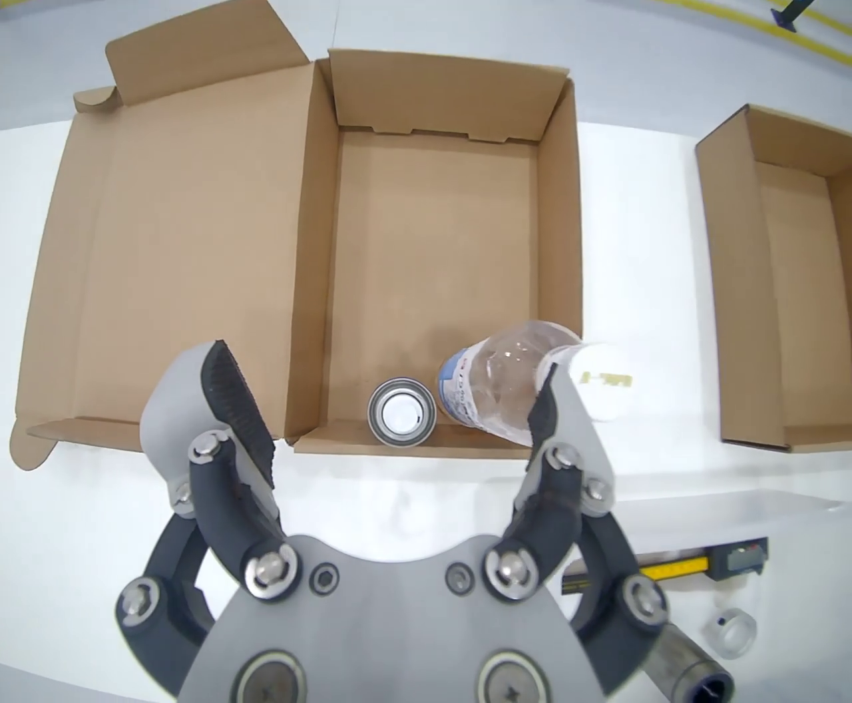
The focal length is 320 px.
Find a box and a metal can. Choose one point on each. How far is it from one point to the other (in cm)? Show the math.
Box: pixel (350, 218), depth: about 30.4 cm
Metal can: pixel (401, 409), depth: about 19.0 cm
Difference across the image: about 17.1 cm
Depth difference = 30.4 - 19.0 = 11.4 cm
Total distance = sqrt(difference across the image^2 + depth difference^2) = sqrt(17.1^2 + 11.4^2) = 20.6 cm
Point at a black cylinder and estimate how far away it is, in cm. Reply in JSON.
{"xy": [679, 667], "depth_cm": 22.7}
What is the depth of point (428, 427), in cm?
18.9
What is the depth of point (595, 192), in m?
0.32
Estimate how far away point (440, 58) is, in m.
0.25
